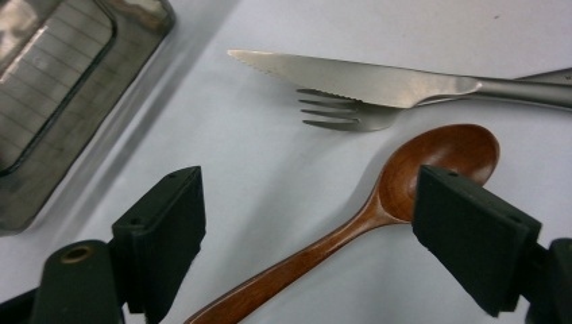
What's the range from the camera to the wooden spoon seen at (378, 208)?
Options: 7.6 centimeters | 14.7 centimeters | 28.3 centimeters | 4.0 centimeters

14.7 centimeters

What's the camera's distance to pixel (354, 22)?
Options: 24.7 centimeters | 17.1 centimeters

17.1 centimeters

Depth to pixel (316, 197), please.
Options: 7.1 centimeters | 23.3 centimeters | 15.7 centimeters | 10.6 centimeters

15.7 centimeters

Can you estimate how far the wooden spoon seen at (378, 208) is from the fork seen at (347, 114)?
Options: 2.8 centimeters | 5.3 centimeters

5.3 centimeters

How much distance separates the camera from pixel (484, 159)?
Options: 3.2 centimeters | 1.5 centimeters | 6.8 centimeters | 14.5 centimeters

14.5 centimeters

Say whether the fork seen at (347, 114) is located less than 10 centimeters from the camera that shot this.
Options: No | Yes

No

